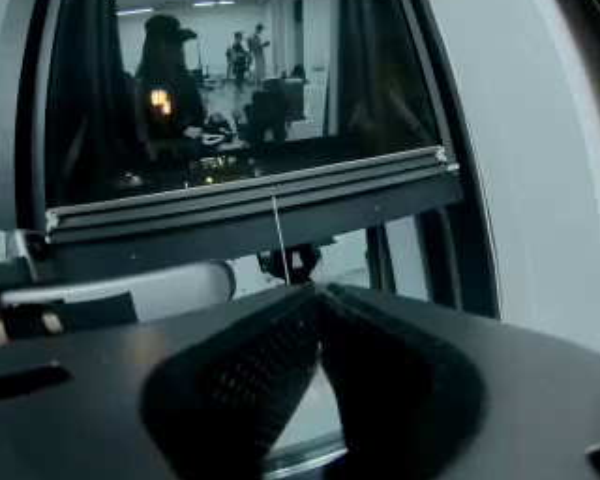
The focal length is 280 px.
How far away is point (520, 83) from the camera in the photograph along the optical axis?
38.3cm

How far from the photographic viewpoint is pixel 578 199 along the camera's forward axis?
0.363 metres

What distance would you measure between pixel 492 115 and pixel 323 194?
39.2 centimetres

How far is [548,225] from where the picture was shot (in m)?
0.436

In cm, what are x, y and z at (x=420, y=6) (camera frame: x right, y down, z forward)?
(29.8, -54.5, 48.9)

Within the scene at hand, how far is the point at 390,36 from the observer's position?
0.558 m

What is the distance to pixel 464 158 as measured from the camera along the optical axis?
559 mm

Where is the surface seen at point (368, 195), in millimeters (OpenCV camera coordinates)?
(132, -81, 533)

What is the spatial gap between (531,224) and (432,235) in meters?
0.306

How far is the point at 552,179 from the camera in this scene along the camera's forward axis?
39.8 cm

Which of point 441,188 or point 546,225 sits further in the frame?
point 441,188

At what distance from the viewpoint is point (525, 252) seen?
19.85 inches

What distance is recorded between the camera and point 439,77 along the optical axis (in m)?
0.531

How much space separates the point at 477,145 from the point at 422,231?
1.054 feet

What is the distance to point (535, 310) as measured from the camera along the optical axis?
51.4 cm

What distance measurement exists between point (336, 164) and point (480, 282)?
0.459 m

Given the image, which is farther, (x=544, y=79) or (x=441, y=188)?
(x=441, y=188)

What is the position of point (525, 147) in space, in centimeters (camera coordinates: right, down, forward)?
(43.1, -14.9, 42.7)

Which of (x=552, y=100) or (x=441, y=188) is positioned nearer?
(x=552, y=100)

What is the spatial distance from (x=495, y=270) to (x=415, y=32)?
0.595 m

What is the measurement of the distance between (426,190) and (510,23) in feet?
1.257
